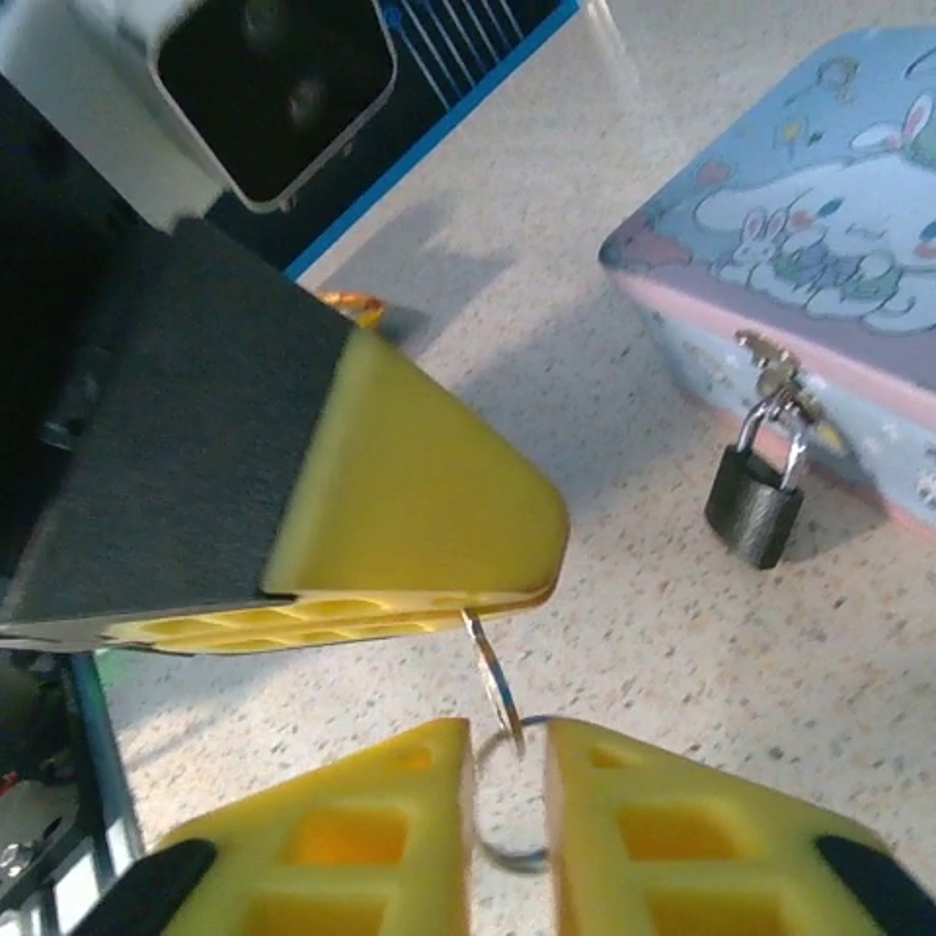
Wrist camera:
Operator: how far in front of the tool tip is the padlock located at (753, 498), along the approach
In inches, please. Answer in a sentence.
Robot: Counting only the direction the gripper points, the padlock located at (753, 498) is ahead of the jaw tips by 5.4 in.
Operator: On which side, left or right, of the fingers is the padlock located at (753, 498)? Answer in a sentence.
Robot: The padlock located at (753, 498) lies to the gripper's right.
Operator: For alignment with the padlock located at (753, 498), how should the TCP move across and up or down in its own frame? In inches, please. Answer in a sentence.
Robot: To line the gripper up with the padlock located at (753, 498) in its own frame, it should move 3.0 in to the right and 1.4 in down.
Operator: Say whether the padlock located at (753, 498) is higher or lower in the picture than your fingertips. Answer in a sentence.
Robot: In the picture, the padlock located at (753, 498) appears higher than the fingertips.
